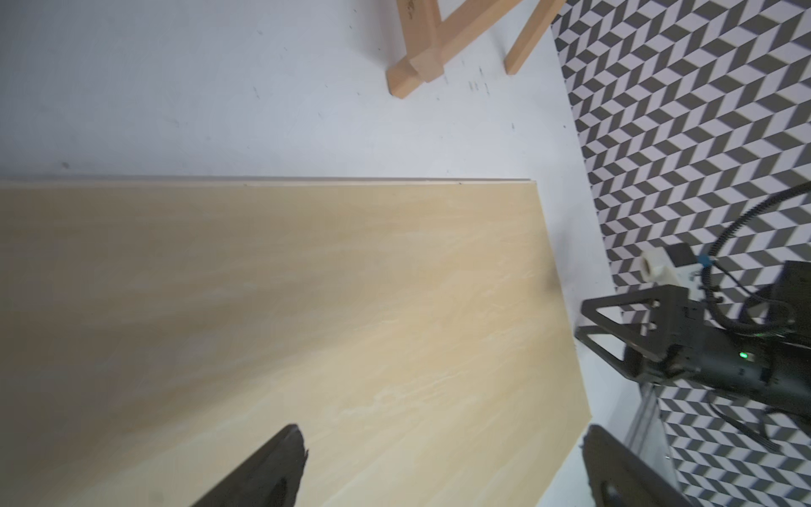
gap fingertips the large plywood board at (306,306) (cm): 11
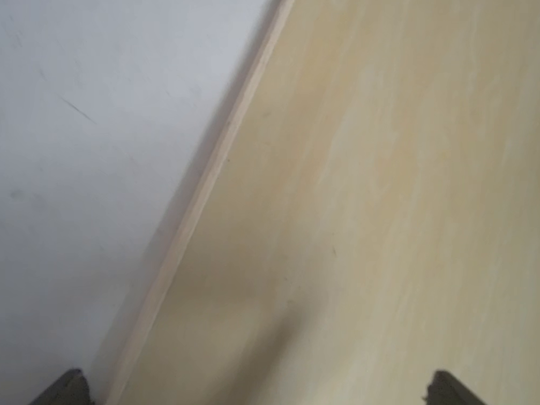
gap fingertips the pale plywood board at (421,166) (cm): 11
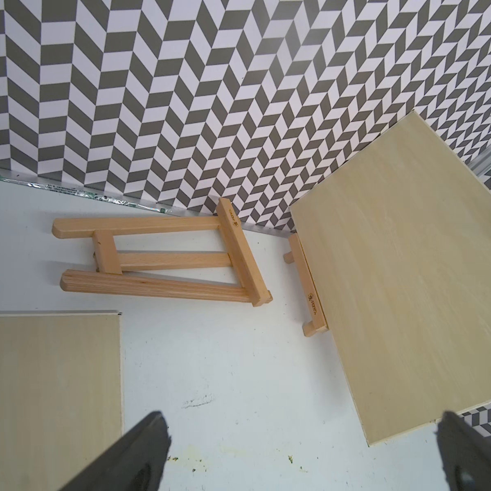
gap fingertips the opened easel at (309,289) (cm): 44
